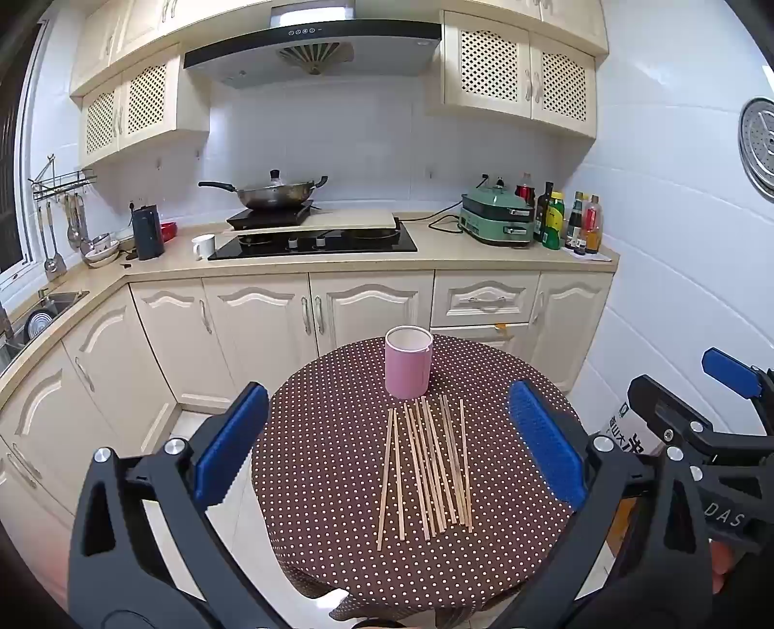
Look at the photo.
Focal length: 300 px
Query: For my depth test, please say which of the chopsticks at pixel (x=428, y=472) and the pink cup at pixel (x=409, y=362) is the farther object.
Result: pink cup
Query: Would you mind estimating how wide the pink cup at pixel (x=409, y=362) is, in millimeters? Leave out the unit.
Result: 78
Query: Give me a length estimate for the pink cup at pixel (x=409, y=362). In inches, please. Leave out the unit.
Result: 5.2
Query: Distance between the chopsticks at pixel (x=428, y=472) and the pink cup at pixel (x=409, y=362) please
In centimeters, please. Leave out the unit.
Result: 17.8
